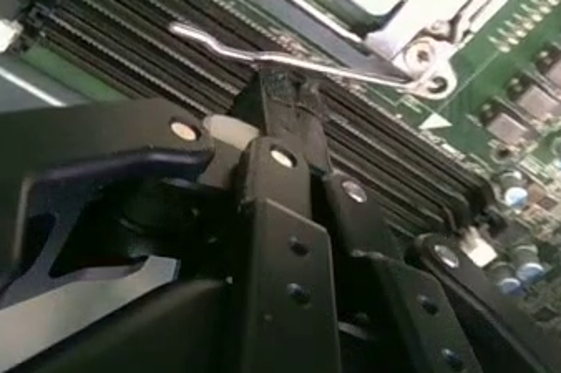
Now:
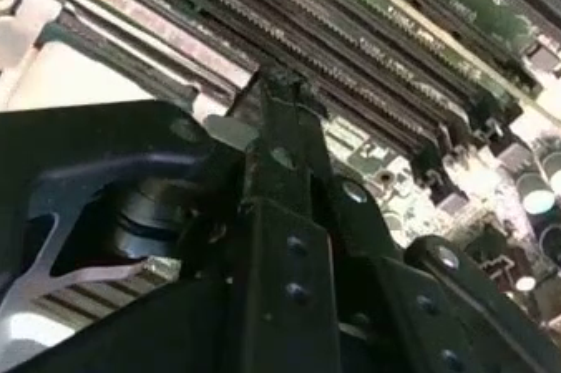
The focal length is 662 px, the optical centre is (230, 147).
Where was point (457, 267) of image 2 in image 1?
on the gripper
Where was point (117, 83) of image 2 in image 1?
out of view
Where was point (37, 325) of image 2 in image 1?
hidden
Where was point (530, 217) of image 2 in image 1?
out of view
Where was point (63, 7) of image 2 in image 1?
out of view
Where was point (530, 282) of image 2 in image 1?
out of view
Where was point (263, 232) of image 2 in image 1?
on the gripper
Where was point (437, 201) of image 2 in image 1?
out of view
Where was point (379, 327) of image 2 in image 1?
on the gripper
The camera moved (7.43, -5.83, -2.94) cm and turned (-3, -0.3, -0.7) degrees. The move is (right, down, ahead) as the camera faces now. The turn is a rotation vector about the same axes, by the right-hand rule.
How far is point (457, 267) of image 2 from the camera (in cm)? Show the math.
Same point in image 1: it moves with the camera, so can't triangulate
Estimated depth ≈ 11.4 cm
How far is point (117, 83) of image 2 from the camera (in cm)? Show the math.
Same point in image 1: out of view, so can't triangulate
Estimated depth ≈ 16.7 cm
